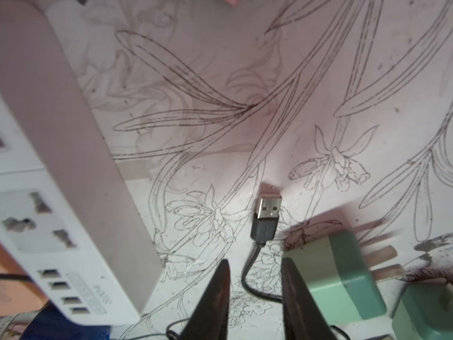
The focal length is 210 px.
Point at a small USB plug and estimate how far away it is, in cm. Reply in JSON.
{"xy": [265, 220], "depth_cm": 11.4}
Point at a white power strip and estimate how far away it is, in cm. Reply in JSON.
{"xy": [49, 197], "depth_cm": 8.8}
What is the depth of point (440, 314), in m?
0.121
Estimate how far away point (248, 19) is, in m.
0.083
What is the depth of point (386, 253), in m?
0.111
